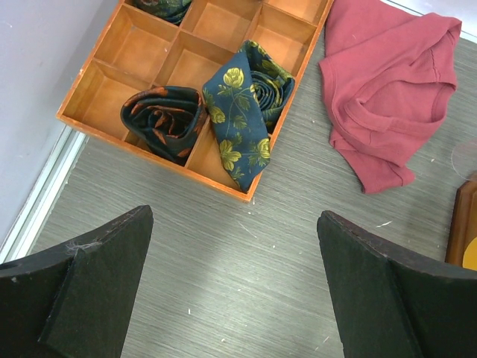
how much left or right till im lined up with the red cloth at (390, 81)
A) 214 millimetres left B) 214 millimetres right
B) 214 millimetres right
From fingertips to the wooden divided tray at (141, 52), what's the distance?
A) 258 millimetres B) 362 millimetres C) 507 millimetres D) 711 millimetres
B) 362 millimetres
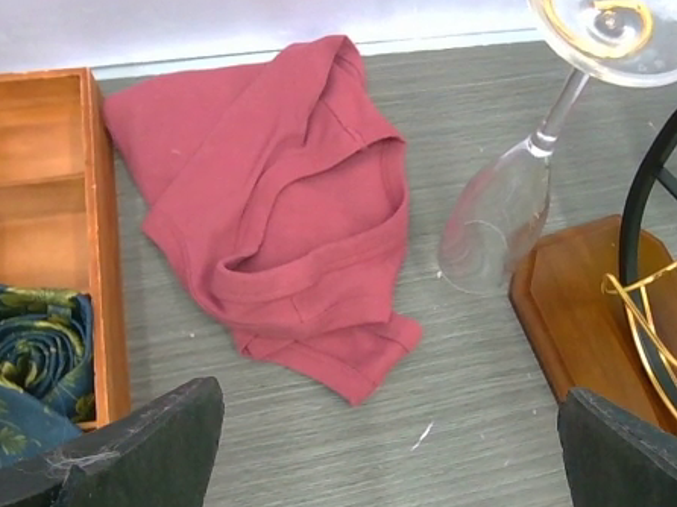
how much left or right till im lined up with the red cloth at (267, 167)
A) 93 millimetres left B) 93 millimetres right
A) 93 millimetres left
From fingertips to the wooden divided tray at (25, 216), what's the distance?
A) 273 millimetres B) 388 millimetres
B) 388 millimetres
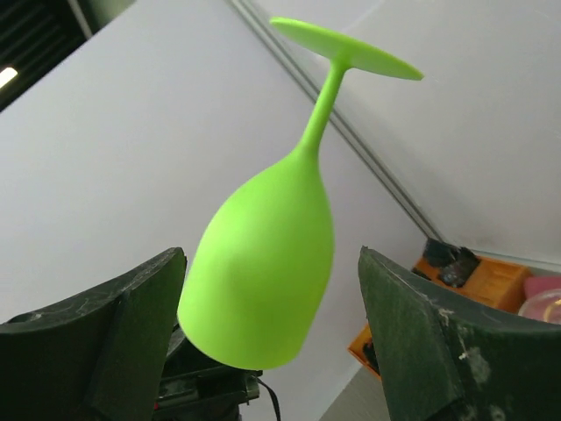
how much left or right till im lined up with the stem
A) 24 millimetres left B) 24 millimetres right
B) 24 millimetres right
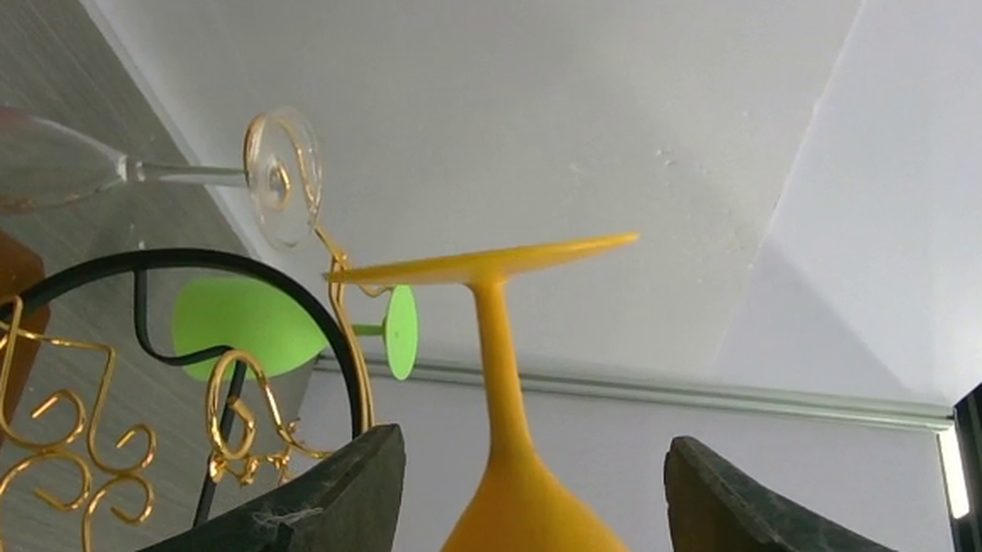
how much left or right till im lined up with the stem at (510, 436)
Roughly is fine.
6 millimetres left
